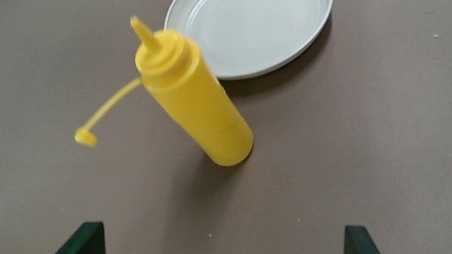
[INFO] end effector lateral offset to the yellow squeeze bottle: Left: 3.9 cm.
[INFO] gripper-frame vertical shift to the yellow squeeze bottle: Up: 5.1 cm.
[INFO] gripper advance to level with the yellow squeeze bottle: 11.6 cm.
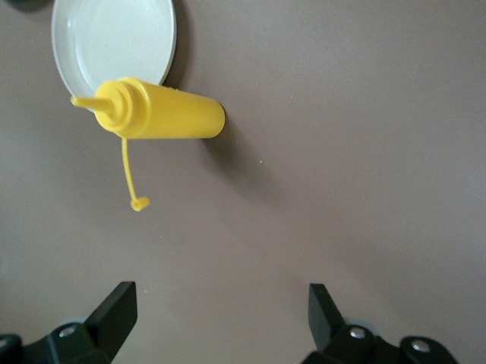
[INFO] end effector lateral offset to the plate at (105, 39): Left: 17.2 cm.
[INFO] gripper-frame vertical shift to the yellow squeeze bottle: Up: 10.7 cm.
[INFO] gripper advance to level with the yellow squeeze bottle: 6.3 cm.
